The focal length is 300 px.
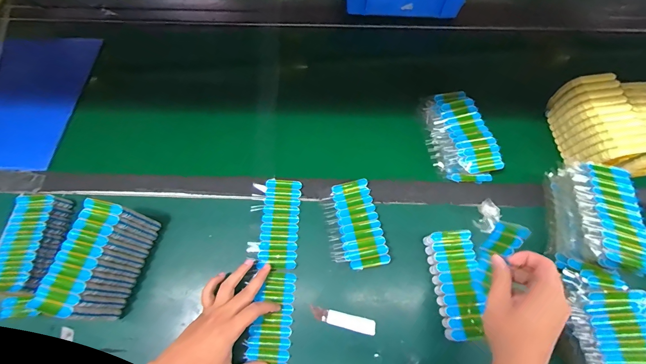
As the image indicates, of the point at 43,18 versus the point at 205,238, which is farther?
the point at 43,18

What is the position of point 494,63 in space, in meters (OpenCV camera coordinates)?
(0.559, -0.386, 0.981)

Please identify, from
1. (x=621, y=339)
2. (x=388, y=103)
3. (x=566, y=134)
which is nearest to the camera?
(x=621, y=339)

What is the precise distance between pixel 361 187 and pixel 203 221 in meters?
0.277

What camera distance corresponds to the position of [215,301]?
0.438 metres

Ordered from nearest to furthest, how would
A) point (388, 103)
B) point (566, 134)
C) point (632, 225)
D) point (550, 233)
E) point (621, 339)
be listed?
point (621, 339) → point (632, 225) → point (550, 233) → point (566, 134) → point (388, 103)

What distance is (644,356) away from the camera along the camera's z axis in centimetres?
37.4

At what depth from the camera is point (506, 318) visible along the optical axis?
33.0 centimetres

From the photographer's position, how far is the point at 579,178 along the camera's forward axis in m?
0.487

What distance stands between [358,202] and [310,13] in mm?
808

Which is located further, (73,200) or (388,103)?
(388,103)

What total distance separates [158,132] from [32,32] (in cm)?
34.8

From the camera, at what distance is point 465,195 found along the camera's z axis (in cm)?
54.3

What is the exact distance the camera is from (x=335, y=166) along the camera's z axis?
0.581 metres

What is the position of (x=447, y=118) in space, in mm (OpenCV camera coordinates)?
(237, -120, 572)

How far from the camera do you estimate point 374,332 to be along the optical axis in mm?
451

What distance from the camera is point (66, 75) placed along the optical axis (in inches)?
26.12

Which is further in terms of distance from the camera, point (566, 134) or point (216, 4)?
point (216, 4)

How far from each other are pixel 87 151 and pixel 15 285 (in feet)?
0.976

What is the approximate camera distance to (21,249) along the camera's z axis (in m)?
0.466

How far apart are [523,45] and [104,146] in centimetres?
119.7

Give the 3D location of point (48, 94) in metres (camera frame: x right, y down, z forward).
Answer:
(-0.604, -0.193, 0.664)

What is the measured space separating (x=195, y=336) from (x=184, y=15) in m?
0.758
